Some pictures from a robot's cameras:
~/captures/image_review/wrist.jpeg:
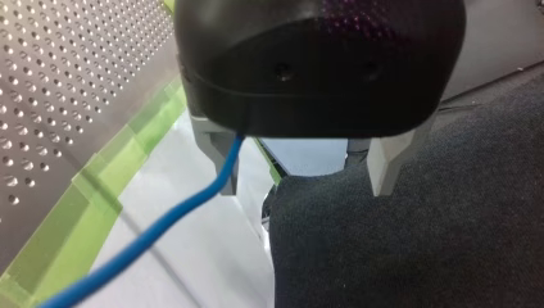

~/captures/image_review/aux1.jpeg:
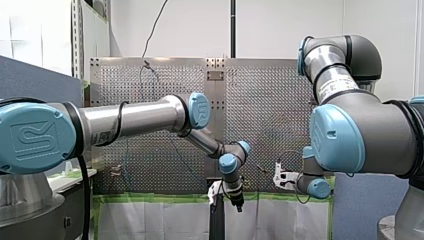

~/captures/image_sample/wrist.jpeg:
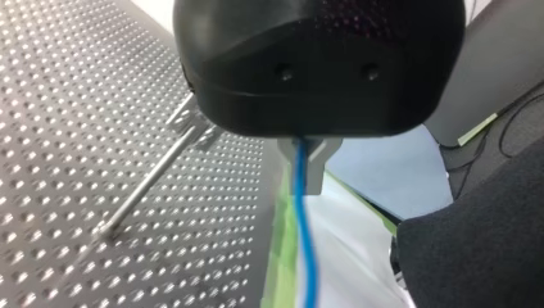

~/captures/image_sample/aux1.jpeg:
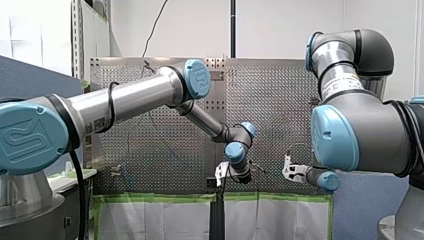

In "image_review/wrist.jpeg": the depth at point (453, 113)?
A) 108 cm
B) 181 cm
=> A
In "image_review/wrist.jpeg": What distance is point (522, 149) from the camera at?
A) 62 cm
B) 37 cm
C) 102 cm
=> A
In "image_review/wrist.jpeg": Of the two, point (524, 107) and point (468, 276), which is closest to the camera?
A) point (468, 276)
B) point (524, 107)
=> A
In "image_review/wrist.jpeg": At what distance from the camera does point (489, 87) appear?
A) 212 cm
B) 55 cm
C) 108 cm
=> C
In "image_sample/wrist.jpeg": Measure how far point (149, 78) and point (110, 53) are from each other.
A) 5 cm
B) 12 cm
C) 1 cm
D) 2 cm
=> A
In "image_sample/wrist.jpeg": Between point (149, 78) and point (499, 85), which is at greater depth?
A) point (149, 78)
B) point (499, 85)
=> B
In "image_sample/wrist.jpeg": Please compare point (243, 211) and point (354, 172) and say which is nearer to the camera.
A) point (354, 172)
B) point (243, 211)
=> B
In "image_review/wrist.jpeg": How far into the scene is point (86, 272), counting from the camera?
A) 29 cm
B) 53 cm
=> A
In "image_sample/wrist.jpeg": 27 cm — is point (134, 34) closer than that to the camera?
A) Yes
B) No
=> B
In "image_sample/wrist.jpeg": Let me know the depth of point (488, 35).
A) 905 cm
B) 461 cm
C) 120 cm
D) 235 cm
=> C
